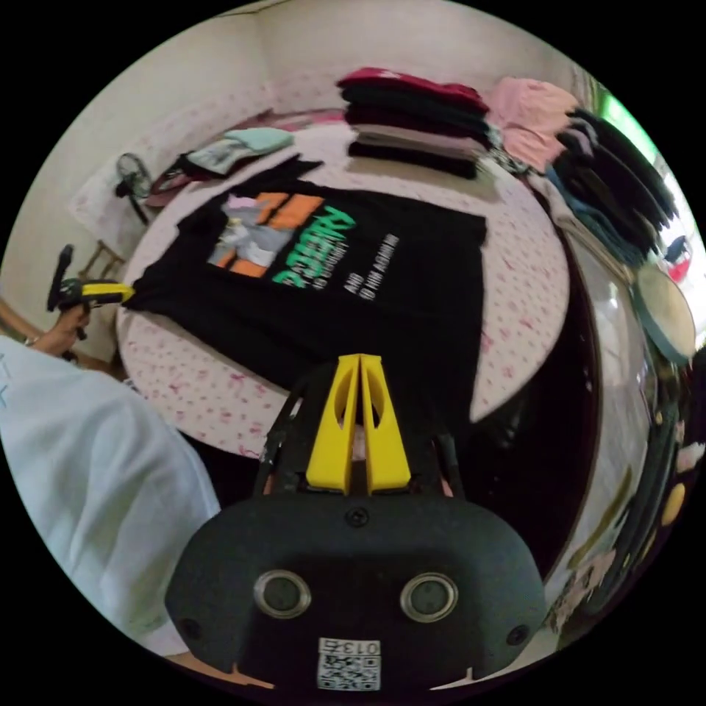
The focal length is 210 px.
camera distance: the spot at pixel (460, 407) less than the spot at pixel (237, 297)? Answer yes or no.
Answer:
Yes.
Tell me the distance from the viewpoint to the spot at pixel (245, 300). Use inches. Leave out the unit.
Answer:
11.1
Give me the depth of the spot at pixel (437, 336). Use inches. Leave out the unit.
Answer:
9.6
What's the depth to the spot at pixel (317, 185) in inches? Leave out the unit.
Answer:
14.2
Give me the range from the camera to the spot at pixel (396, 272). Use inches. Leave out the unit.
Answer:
10.9
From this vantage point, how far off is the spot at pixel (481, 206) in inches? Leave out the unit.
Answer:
13.2
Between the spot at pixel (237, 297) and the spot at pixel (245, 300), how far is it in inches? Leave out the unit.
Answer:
0.8
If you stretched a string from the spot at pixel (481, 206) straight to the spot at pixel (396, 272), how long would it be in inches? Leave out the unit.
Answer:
12.6
